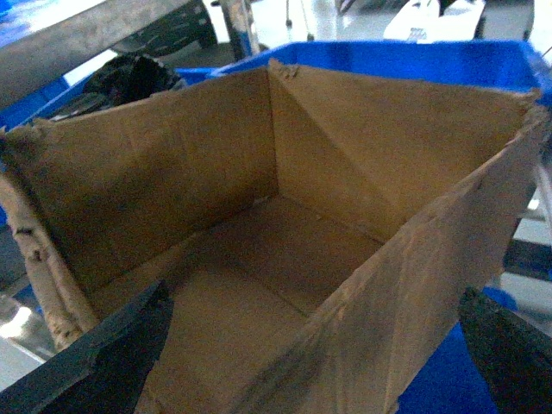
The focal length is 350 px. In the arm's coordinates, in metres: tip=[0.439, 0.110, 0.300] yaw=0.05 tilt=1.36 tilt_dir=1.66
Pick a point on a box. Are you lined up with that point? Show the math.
Box: at (316, 216)
Spot straight below the gripper: (322, 347)
Offset right in the image ≈ -0.004 m
Offset up in the image ≈ 0.294 m
Image right, in the arm's axes = (cos(yaw), sin(yaw)) = (cos(0.05), sin(0.05)) = (0.999, 0.050)
Image up, in the arm's axes = (-sin(yaw), cos(yaw)) = (-0.050, 0.999)
Move = offset right × image right + offset up × image up = -0.004 × (0.999, 0.050) + 0.294 × (-0.050, 0.999) = (-0.019, 0.294) m
New position = tip + move = (0.439, 0.110) + (-0.019, 0.294) = (0.420, 0.404) m
Distance to move = √((-0.019)² + 0.294²) = 0.295 m
Lined up (within 0.02 m)? 0.295 ≥ 0.02, so no
